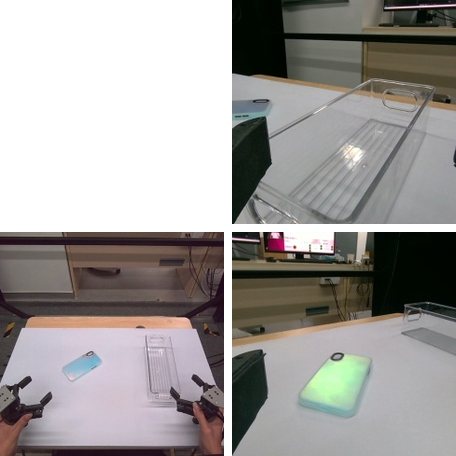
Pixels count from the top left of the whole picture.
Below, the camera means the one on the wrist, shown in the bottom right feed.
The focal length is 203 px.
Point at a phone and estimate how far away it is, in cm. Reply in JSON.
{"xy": [337, 383], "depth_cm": 27.8}
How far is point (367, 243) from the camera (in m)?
2.532
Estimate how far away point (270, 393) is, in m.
0.268
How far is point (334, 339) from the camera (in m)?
0.454
